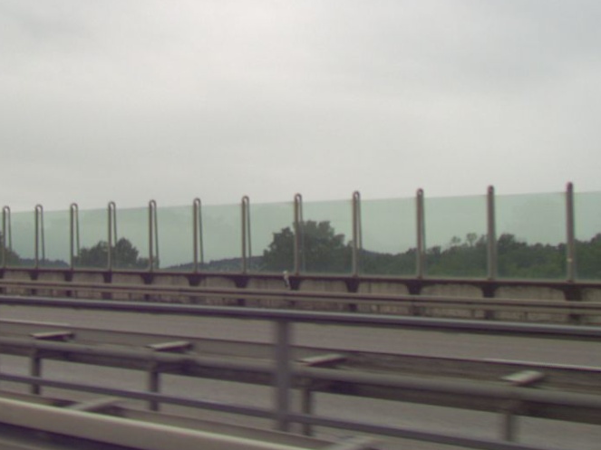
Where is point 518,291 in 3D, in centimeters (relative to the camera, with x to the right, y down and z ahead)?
(552, 168, 2510)

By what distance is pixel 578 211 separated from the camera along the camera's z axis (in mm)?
24678

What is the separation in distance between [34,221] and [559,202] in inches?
776

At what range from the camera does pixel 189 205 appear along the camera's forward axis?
3054cm

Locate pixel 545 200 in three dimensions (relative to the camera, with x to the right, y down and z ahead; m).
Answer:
(6.17, -0.63, 25.07)

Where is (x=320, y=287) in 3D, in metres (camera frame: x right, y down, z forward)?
(0.51, 1.84, 28.03)

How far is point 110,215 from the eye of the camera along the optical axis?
32894mm

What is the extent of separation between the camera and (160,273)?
31432 mm

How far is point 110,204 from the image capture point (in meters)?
32.9

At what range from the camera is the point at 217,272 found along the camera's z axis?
99.2 ft

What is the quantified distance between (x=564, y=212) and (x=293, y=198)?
791cm

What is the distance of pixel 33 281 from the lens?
34574mm

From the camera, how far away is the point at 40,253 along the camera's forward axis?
3505 centimetres

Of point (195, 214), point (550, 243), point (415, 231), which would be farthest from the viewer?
point (195, 214)

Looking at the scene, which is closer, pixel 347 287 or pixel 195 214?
pixel 347 287

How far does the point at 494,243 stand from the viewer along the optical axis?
84.7 feet

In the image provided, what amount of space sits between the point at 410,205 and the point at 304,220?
3.51 m

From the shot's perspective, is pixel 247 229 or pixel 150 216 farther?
pixel 150 216

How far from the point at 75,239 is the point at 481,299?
15.9 metres

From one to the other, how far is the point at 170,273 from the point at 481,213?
35.9ft

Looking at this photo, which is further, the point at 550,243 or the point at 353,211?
the point at 353,211

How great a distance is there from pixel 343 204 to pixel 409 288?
10.6 feet

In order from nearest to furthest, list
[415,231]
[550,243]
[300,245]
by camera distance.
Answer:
[550,243] < [415,231] < [300,245]
